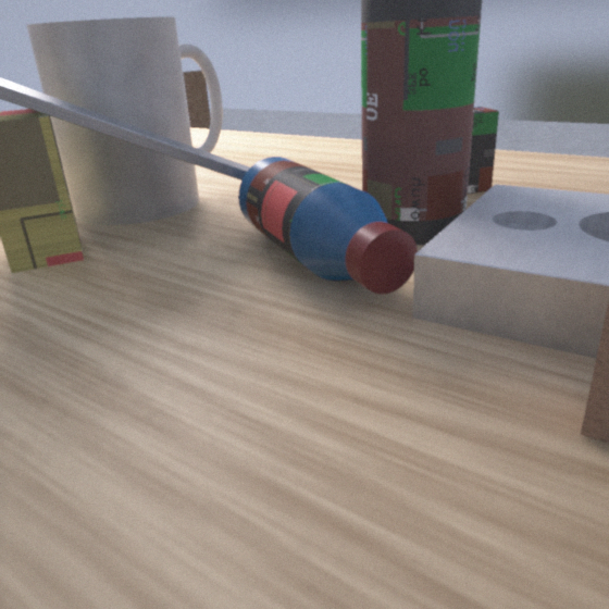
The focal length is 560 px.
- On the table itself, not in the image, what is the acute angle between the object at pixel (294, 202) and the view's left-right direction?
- 65 deg
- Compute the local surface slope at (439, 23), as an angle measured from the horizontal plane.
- 89 deg
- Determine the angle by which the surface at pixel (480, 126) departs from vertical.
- 0 deg
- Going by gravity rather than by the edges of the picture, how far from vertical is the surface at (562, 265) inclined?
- 90 deg
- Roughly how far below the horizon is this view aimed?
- 26 deg
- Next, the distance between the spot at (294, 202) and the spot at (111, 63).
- 169 millimeters
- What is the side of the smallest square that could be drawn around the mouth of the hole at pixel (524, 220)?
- 29 millimeters
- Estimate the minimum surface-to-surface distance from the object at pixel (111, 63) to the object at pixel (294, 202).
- 79 millimeters
